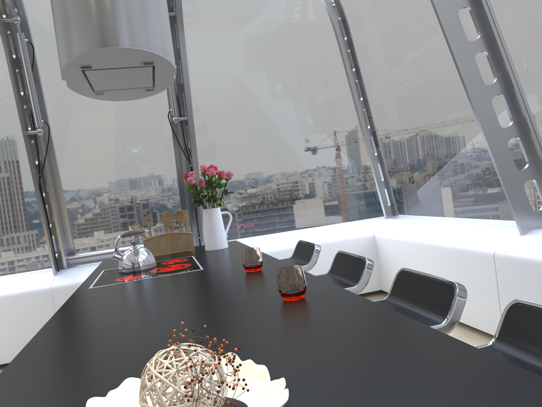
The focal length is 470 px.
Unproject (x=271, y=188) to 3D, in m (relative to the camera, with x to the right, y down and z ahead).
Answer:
(0.00, -0.16, 4.90)

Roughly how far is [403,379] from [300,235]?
3.99 m

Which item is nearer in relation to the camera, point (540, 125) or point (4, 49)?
point (540, 125)

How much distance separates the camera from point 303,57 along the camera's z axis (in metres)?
4.61

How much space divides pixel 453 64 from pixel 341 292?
2561mm

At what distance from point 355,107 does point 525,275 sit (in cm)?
244

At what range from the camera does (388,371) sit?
878mm

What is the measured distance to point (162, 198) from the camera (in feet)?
15.2

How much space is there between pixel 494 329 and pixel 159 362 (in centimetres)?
296

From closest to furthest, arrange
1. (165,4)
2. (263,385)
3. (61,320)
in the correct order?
(263,385), (61,320), (165,4)

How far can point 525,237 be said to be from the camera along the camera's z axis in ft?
9.92

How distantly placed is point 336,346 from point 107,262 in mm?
2645

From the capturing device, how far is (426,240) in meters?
3.84

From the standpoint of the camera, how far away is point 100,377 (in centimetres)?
105

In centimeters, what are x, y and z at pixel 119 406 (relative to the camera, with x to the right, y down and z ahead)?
(-27, 36, 83)

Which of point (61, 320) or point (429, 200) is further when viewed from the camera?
point (429, 200)

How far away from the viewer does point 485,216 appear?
12.7ft

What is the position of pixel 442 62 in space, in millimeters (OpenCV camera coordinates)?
(1295, -1064, 3539)

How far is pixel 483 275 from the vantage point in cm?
316

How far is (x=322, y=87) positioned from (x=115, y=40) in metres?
2.94

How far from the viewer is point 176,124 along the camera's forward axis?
4444 millimetres

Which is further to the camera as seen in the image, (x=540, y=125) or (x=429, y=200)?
(x=429, y=200)

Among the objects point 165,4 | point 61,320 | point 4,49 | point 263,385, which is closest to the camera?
point 263,385
